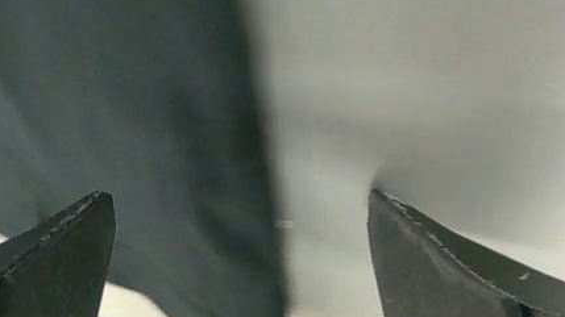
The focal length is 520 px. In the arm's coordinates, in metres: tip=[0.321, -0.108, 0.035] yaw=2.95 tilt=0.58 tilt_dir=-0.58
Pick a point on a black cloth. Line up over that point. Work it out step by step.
Black cloth: at (32, 45)
Going straight down, the gripper lands at: (270, 167)
Offset right in the image ≈ -0.098 m
Offset up in the image ≈ 0.020 m
Image right, in the arm's axes = (cos(yaw), sin(yaw)) = (cos(2.95), sin(2.95)) = (-0.982, 0.190)
Image up, in the arm's axes = (-sin(yaw), cos(yaw)) = (-0.190, -0.982)
Move = offset right × image right + offset up × image up = -0.098 × (-0.982, 0.190) + 0.020 × (-0.190, -0.982) = (0.092, -0.038) m
Target = tip + move = (0.321, -0.108) + (0.092, -0.038) = (0.413, -0.146) m
Length of the move = √(0.092² + (-0.038)²) = 0.100 m
Lined up before the move (within 0.02 m)? 0.100 ≥ 0.02, so no
